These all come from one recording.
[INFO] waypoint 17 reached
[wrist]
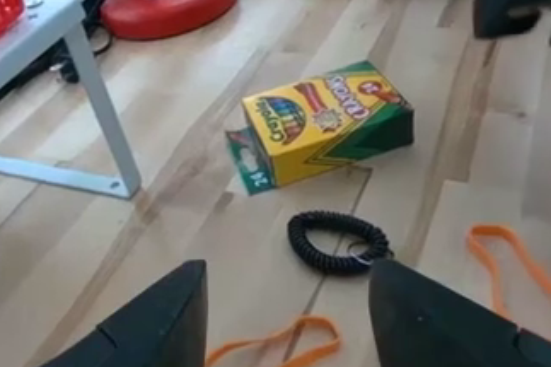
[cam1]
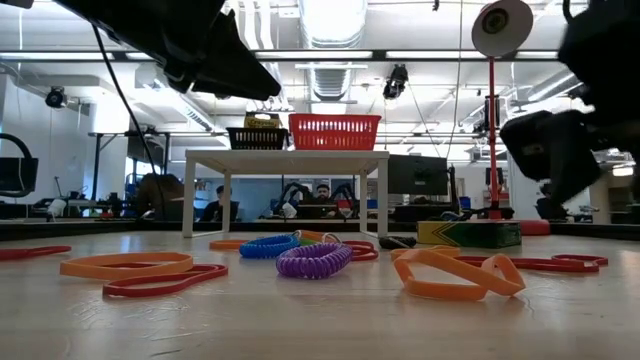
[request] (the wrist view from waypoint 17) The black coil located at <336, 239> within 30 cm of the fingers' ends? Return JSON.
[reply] {"value": true}
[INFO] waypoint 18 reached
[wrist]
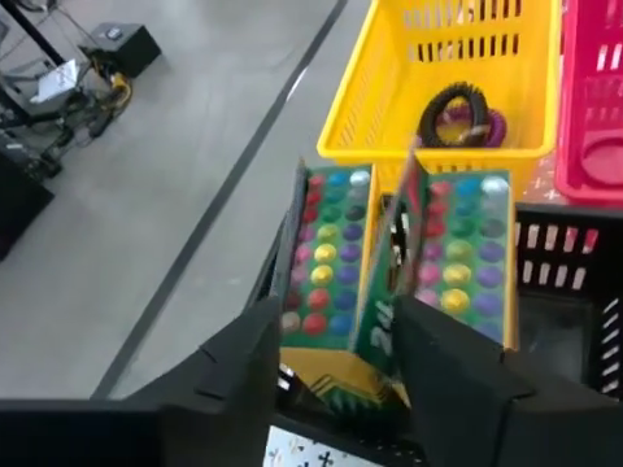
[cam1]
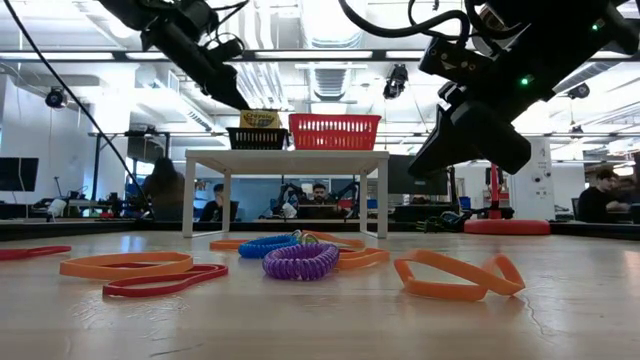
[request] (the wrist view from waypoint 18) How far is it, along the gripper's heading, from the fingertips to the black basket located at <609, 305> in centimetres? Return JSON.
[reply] {"value_cm": 6.9}
